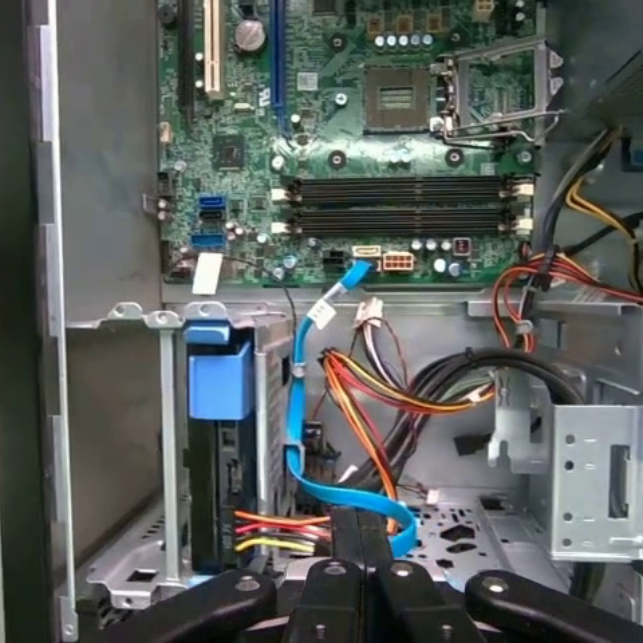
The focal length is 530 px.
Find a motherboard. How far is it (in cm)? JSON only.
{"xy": [336, 133], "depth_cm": 34.2}
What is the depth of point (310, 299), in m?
0.362
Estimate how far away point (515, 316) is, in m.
0.322
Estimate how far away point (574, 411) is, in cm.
19.7
